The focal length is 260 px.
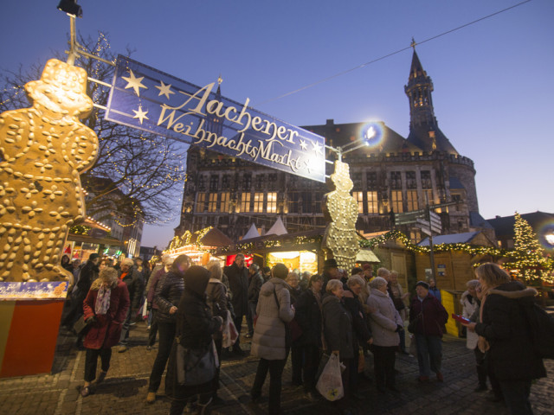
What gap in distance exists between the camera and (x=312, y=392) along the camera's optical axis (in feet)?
12.2

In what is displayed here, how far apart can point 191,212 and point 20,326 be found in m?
31.2

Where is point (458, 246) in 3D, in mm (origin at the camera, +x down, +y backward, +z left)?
(1941, -12695, -8936)

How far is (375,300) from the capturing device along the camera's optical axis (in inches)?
163

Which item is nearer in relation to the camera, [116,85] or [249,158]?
[116,85]

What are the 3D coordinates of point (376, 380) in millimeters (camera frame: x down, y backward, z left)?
(2703, -4012, -1543)

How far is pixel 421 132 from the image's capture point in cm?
4088

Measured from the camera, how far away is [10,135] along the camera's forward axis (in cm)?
354

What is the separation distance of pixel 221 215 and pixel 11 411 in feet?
101

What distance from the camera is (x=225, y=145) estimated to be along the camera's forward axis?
5.04 metres

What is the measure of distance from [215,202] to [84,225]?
79.0ft

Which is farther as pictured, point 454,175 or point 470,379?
point 454,175

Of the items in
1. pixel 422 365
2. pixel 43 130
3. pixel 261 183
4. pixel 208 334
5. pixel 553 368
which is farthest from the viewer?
pixel 261 183

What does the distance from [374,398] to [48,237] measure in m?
5.24

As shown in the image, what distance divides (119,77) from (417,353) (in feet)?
22.8

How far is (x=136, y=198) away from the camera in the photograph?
10609 millimetres

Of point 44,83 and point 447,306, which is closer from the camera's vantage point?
point 44,83

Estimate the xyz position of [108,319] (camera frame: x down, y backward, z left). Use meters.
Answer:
(1.59, -3.66, 2.39)

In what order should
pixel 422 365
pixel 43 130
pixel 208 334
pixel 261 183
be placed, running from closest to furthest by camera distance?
pixel 208 334, pixel 43 130, pixel 422 365, pixel 261 183

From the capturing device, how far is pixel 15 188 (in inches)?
139

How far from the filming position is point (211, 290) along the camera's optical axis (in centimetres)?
358

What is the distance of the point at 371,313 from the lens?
4.13 metres

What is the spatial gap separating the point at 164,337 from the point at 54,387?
1639 millimetres
